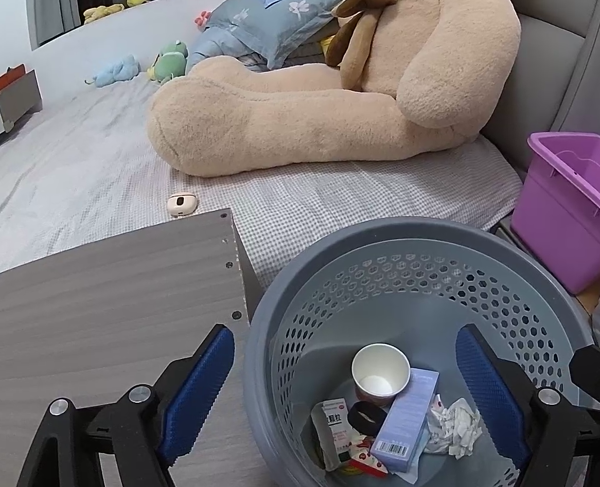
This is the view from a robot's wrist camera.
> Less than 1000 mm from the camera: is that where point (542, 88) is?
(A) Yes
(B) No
(A)
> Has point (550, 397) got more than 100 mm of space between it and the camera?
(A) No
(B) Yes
(A)
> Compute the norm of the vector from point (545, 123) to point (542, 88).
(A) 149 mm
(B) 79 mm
(B)
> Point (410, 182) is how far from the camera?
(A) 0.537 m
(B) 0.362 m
(A)
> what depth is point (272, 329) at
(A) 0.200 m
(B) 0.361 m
(A)
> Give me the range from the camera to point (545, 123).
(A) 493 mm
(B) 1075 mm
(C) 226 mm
(A)
